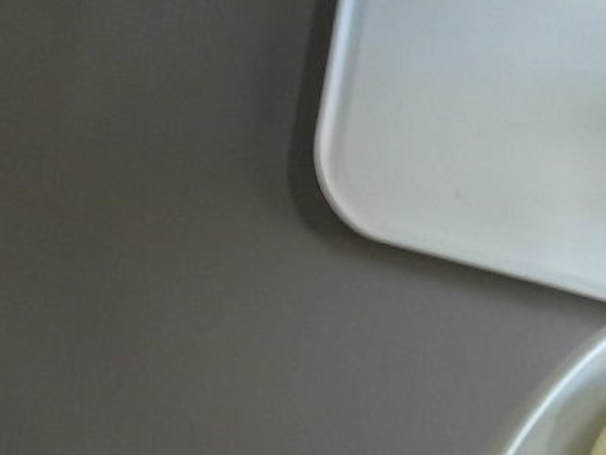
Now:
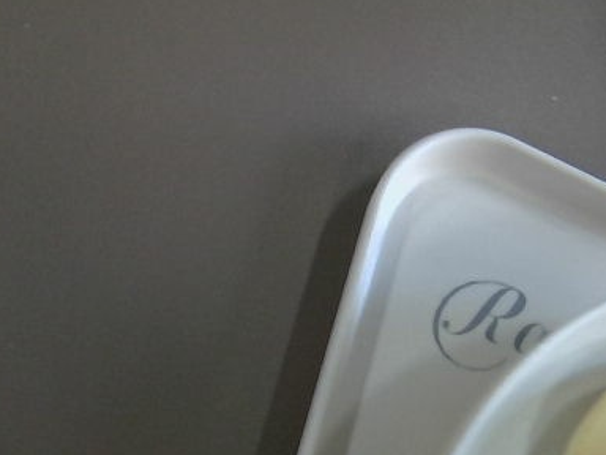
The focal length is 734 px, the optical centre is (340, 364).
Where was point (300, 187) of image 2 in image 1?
out of view
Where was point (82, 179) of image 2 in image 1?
out of view
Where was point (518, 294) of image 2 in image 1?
out of view
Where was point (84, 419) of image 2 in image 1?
out of view
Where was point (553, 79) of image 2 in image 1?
out of view
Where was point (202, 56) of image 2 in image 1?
out of view
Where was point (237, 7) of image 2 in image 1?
out of view
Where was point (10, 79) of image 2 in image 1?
out of view
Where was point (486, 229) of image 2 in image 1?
out of view
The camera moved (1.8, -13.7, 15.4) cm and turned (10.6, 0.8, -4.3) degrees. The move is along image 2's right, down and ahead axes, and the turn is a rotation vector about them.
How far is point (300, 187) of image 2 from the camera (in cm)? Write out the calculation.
In image 1: out of view, so can't triangulate
Depth by eye ≈ 20.2 cm
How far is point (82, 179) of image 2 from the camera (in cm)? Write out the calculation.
In image 1: out of view, so can't triangulate
Depth by eye ≈ 18.2 cm
